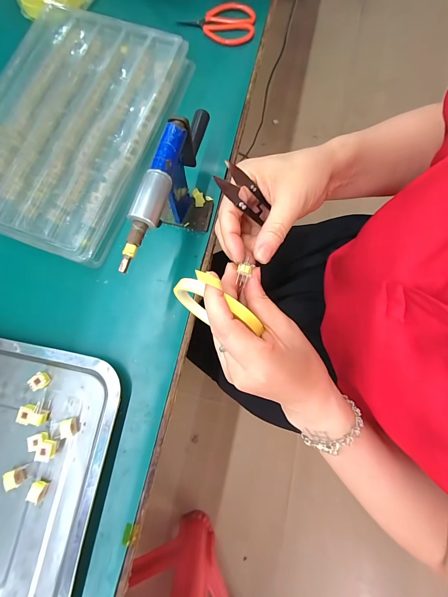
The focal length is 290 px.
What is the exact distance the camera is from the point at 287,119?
1215mm

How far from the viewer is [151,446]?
310 millimetres

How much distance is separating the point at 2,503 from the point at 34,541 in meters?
0.048

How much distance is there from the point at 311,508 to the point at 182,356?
966 millimetres

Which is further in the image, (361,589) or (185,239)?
(361,589)

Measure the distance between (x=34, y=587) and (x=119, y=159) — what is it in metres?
0.456

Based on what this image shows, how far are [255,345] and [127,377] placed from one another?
0.618ft

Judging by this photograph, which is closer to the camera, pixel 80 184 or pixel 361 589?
pixel 80 184

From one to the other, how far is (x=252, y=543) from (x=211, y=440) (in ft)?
1.022

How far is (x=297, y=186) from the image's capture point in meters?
0.228

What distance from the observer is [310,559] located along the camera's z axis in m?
0.965

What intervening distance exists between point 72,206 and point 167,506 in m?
0.939

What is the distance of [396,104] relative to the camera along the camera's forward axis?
1634 millimetres

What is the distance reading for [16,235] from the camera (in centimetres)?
29.5

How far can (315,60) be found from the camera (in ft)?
4.620

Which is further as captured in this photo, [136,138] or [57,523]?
[136,138]

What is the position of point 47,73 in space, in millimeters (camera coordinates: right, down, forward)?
(-233, -297, 333)

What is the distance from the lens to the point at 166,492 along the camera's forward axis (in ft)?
2.980

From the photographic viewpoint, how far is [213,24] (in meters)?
0.393

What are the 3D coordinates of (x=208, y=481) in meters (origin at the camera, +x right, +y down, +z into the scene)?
(-0.061, 0.581, 0.976)

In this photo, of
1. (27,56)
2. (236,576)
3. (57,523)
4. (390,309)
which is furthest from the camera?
(236,576)

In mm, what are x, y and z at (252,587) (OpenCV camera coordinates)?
(72, 850, 936)

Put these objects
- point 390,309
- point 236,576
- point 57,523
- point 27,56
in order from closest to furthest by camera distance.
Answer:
1. point 390,309
2. point 57,523
3. point 27,56
4. point 236,576
